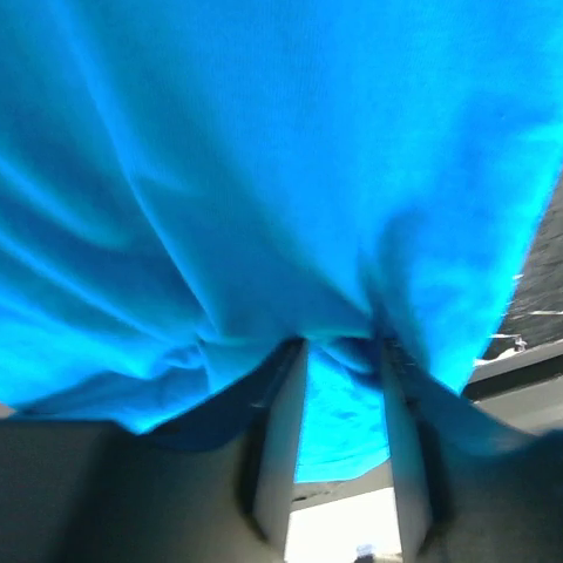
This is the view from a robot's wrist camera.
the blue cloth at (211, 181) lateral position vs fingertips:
Left by 3 centimetres.
